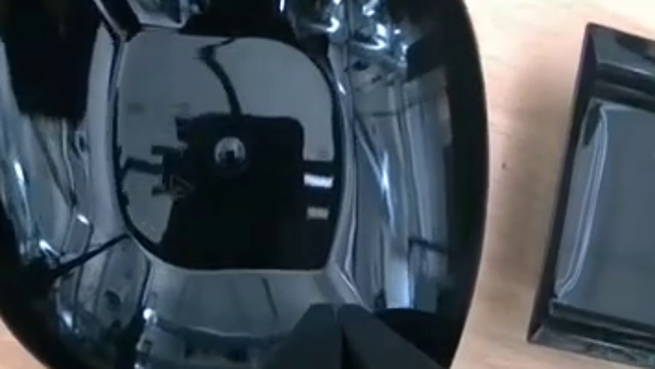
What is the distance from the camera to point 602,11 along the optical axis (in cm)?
14.1

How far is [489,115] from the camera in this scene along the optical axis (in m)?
0.133

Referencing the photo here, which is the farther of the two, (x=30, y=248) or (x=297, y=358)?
(x=30, y=248)

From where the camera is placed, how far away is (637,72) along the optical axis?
0.127 meters

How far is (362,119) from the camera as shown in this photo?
0.125 m

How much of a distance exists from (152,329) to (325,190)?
4.3 cm

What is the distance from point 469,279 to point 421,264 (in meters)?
0.011

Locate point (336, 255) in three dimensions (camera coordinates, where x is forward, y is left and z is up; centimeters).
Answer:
(12.0, -0.2, -1.4)

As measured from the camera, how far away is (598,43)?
0.409ft

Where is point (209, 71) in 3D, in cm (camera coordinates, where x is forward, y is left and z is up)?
(11.9, 2.4, 2.2)

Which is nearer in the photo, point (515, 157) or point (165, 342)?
point (165, 342)

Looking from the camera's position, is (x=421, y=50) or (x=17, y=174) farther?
(x=421, y=50)

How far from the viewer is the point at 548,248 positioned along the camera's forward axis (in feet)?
0.394

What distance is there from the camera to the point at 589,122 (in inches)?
4.92

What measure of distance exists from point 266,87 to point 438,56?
3.7 cm

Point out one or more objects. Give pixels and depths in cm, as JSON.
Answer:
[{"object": "rounded black plate", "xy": [216, 135], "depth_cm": 11.8}]

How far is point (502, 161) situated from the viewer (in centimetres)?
13.2

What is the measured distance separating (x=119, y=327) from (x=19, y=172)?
0.035 metres
